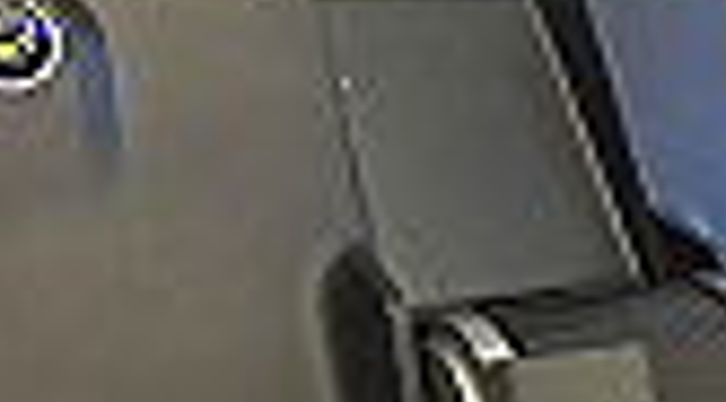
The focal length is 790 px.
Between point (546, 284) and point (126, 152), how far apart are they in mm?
263

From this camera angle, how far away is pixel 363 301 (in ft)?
1.372

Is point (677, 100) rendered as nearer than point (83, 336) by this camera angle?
No

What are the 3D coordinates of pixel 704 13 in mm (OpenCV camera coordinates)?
(250, -137, 581)

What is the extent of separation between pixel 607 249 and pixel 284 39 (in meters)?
0.248

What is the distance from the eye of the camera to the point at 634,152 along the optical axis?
20.60 inches

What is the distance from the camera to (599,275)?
1.678 feet

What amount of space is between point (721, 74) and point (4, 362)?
19.46 inches

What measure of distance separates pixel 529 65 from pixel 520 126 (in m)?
0.054

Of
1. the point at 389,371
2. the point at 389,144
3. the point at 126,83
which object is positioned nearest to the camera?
the point at 389,371

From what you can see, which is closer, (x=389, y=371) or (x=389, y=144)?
(x=389, y=371)

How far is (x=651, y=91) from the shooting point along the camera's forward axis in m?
0.544

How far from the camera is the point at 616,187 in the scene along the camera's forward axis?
530mm

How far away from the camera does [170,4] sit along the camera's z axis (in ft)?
1.584

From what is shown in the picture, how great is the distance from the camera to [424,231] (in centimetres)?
49.7

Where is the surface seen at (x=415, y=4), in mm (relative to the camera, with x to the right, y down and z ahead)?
(38, -140, 582)

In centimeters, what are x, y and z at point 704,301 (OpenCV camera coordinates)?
(18.2, 5.3, 41.0)

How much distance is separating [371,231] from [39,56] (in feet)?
0.670

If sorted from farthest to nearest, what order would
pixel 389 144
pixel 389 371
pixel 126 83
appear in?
pixel 389 144
pixel 126 83
pixel 389 371

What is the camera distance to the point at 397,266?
48.2cm

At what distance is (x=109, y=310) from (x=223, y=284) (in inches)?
2.29

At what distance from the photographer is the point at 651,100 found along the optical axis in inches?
21.33

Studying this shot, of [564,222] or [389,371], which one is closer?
[389,371]
